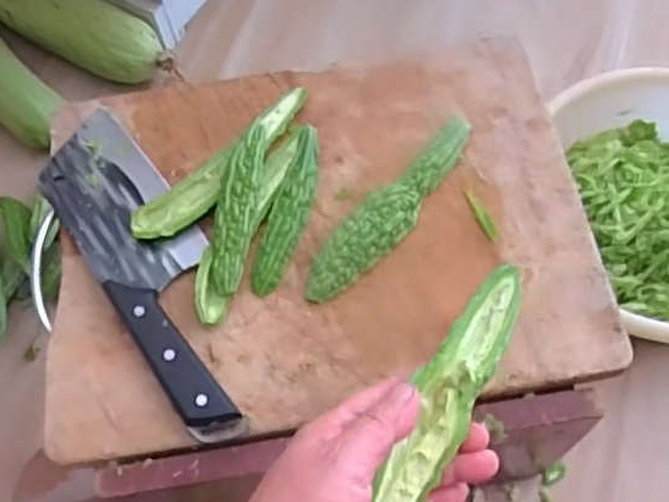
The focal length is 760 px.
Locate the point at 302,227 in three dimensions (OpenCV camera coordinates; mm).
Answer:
(-23, -18, 557)

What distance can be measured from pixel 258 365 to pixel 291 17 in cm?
58.5

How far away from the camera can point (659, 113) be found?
796 mm

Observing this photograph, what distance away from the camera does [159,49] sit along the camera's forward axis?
88.3cm

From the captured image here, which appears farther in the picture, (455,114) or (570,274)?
(455,114)

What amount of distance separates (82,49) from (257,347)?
529 mm

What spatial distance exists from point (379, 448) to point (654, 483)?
1.490 feet

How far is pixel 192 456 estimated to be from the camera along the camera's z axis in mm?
501

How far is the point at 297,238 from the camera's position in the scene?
0.55 metres

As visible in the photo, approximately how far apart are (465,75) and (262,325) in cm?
25.8

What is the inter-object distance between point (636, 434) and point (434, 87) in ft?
1.24

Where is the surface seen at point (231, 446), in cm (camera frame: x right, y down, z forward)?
(-6.7, 12.6, 49.0)

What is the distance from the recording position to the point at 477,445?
0.40 meters

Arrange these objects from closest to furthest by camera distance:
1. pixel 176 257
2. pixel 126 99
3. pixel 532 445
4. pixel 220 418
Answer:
pixel 220 418, pixel 176 257, pixel 126 99, pixel 532 445

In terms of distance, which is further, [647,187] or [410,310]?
[647,187]

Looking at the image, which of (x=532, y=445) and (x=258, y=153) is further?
(x=532, y=445)

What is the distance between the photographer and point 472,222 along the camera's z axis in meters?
0.54

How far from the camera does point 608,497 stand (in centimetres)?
68.2

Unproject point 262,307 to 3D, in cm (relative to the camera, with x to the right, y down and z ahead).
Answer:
(-5.1, 4.0, 53.5)

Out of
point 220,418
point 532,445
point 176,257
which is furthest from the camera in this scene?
point 532,445

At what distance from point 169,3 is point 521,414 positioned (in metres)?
0.65

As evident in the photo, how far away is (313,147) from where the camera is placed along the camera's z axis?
1.881 feet

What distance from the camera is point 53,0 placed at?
862 millimetres
